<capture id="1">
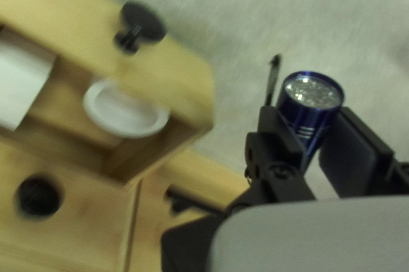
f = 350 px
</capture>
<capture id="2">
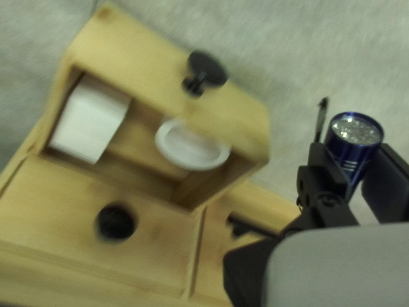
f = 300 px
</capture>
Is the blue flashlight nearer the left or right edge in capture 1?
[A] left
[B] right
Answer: [B]
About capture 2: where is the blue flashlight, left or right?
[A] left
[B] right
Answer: [B]
